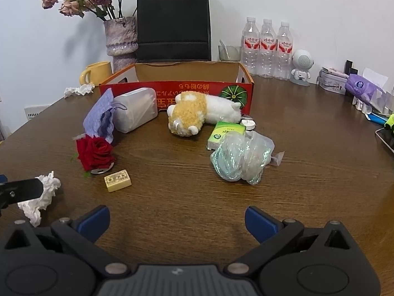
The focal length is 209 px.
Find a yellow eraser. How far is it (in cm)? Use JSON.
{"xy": [117, 180], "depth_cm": 25.2}
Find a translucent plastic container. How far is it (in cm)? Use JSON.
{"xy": [135, 111], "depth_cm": 35.9}
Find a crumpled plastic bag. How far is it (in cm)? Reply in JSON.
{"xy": [241, 159], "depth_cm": 22.3}
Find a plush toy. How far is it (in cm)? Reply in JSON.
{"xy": [194, 112], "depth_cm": 32.1}
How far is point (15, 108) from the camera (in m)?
1.154
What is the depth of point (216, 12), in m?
0.620
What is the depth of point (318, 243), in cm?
6.3
